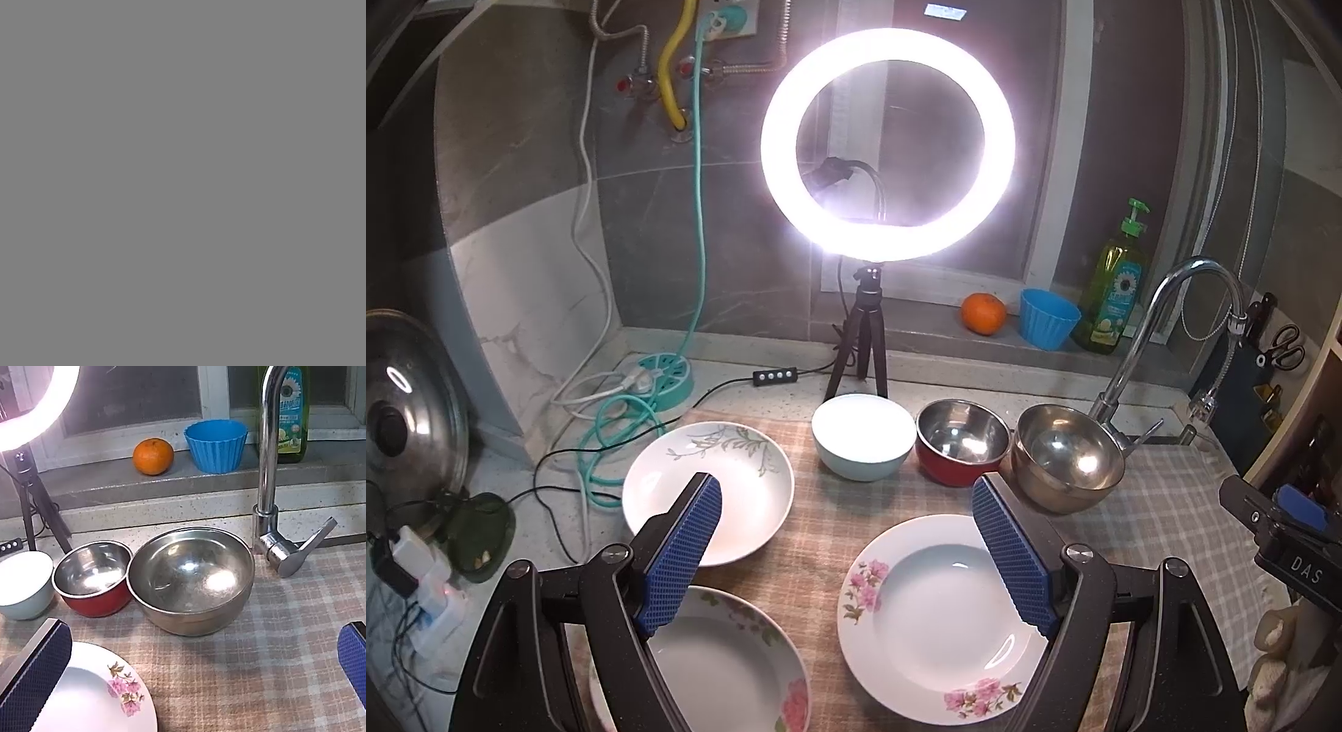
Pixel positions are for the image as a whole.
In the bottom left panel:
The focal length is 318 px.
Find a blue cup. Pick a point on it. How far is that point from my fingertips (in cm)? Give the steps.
Where the fingertips would meet: at (206, 617), depth ≈ 12.9 cm
Blue cup: at (216, 445), depth ≈ 50.4 cm
Ahead = object depth - fingertip depth = 50.4 - 12.9 = 37.5 cm
Right of the fingertips ≈ 2.0 cm
Down from the fingertips ≈ -17.4 cm
Total distance = sqrt(ahead^2 + right^2 + down^2) = sqrt(37.5^2 + 2.0^2 + (-17.4)^2) = 41.4 cm
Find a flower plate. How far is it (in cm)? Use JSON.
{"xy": [90, 729], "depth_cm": 26.4}
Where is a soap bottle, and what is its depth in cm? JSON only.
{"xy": [292, 415], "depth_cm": 50.1}
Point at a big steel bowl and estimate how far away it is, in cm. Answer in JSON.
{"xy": [191, 578], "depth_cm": 39.3}
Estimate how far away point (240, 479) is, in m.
0.561
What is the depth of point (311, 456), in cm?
58.4
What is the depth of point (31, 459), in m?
0.433
